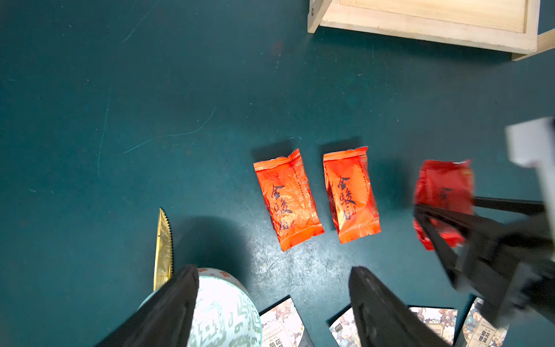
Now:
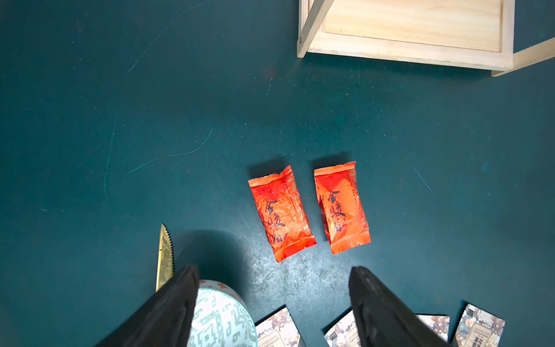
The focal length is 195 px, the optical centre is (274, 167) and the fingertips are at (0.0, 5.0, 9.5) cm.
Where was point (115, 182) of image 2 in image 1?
[110, 162]
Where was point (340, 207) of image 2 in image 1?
[350, 195]
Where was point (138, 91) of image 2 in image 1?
[135, 64]
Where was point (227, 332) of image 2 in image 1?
[228, 322]
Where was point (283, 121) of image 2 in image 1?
[291, 102]
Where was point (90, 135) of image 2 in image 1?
[82, 111]
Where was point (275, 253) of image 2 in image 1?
[281, 241]
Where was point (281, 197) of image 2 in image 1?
[288, 181]
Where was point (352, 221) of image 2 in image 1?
[362, 210]
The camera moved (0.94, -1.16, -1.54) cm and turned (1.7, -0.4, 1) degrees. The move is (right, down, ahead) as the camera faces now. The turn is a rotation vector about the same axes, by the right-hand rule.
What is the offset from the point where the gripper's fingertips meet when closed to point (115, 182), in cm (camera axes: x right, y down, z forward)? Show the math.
Match in image 1: (110, 162)
Lens distortion: small, but non-square pixels can throw off triangulation
Estimated depth ≈ 22.6 cm
Right of the camera = (x − centre x) × depth ÷ focal length = (115 − 274) × 22.6 ÷ 195 = -18.4 cm
Down from the camera = (y − centre y) × depth ÷ focal length = (182 − 167) × 22.6 ÷ 195 = 1.7 cm
Offset = (right, down, depth) − fingertips = (-18.4, 1.7, 22.6) − (0.0, 5.0, 9.5) = (-18.4, -3.3, 13.1) cm
Would closing now pinch that exact spot? no
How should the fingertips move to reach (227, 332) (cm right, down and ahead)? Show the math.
Match in image 1: (228, 322)
Lens distortion: small
With the camera's turn undone = (228, 322) rotated by (-1.7, 0.4, -1) degrees = (231, 332)
Shift in x = 231 − 227 = 4 px, too small to triangulate
Estimated depth ≈ 23.2 cm
Right of the camera ≈ -5.6 cm
Down from the camera ≈ 18.4 cm
Offset = (right, down, depth) − fingertips = (-5.6, 18.4, 23.2) − (0.0, 5.0, 9.5) = (-5.6, 13.4, 13.7) cm
Would closing now pinch that exact spot? no
